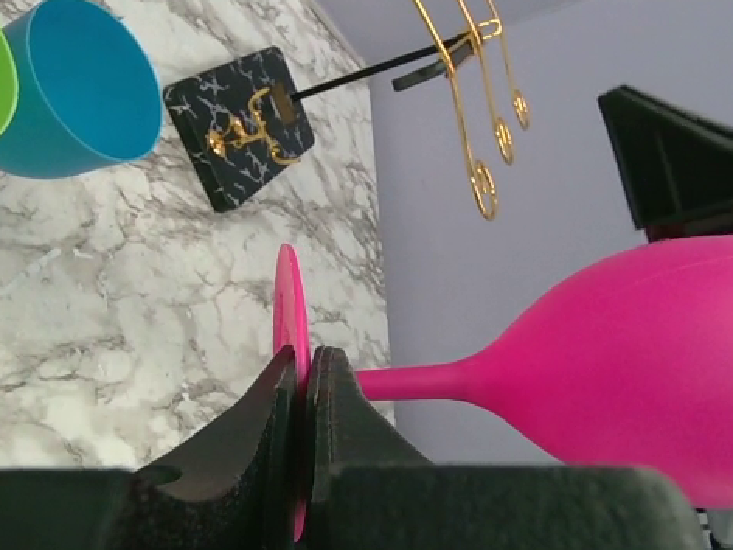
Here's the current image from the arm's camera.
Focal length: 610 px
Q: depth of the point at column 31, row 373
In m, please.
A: ~0.411 meters
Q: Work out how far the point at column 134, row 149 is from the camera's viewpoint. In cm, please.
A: ~32.4 centimeters
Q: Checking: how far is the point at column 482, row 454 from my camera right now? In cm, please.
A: ~93.9 centimeters
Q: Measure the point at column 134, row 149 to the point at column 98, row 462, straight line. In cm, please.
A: ~25.5 centimeters
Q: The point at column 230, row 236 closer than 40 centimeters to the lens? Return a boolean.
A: false
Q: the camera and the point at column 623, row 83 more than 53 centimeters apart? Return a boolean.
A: true
